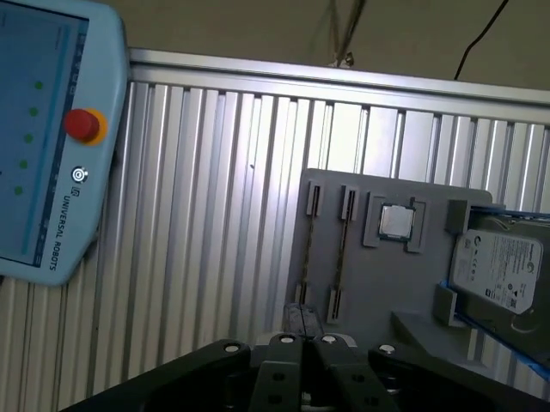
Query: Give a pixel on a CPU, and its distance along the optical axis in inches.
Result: x=395, y=221, 14.0 inches
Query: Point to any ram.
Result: x=343, y=251
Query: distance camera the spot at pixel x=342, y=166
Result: 14.6 inches.
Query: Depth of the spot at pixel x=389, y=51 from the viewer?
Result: 44.6 inches.
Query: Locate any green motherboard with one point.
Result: Not visible.
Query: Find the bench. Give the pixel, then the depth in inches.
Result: x=207, y=215, 14.9 inches
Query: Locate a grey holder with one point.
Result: x=378, y=284
